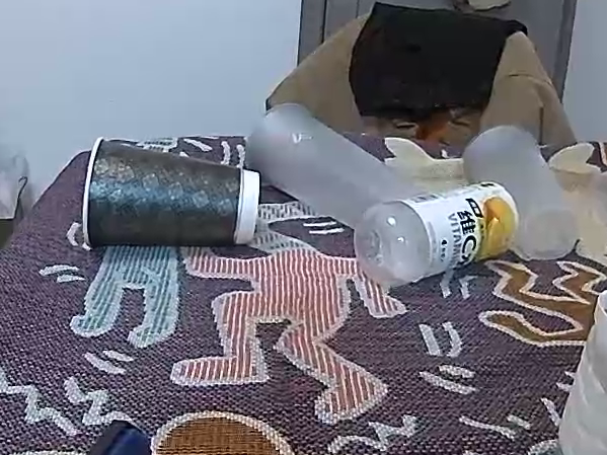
To find the labelled bottle at column 410, row 238 in a copy of this photo flipped top-to-bottom, should you look on the right or left? -> right
Dragging the labelled bottle at column 410, row 238 to the right in the image: away from the centre or toward the centre? -> away from the centre
